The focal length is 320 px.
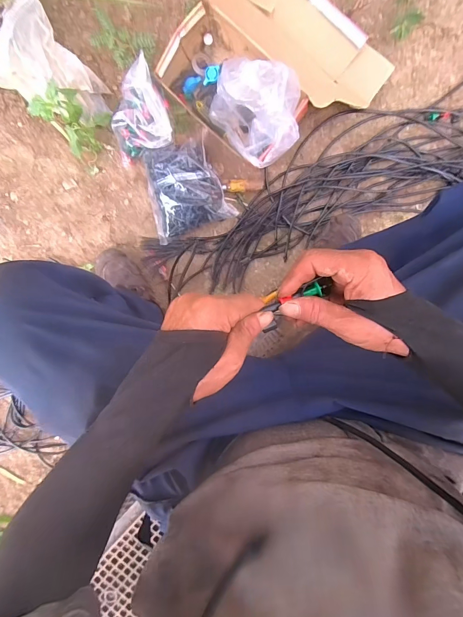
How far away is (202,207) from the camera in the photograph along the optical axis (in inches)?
28.90

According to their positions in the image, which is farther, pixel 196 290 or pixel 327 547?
pixel 196 290

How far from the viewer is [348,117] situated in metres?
0.736

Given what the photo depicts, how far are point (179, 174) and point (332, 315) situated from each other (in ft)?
1.855

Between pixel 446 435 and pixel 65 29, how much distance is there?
3.588 feet

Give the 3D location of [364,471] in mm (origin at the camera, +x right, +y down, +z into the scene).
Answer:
(122, 150, 293)

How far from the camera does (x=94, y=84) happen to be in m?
0.728

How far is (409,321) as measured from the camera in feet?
0.809

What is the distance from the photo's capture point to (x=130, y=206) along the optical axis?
777 millimetres

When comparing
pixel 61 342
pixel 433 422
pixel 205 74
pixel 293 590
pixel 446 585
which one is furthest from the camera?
pixel 205 74

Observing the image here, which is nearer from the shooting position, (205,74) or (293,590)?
(293,590)

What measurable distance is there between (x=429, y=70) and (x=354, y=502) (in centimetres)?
91.0

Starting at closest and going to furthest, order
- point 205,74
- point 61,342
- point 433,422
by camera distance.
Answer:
point 61,342, point 433,422, point 205,74

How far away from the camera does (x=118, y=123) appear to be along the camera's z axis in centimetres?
72.9

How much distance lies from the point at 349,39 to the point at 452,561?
2.911ft

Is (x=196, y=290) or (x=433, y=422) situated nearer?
(x=433, y=422)

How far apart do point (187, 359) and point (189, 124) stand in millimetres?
694

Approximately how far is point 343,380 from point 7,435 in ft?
2.706

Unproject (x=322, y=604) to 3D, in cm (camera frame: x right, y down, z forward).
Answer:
(5.5, 17.8, 19.3)

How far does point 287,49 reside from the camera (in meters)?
0.727

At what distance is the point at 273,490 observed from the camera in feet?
0.912

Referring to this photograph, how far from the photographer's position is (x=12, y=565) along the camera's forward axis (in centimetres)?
23.6

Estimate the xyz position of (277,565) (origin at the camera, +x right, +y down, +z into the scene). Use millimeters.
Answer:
(34, 188, 234)
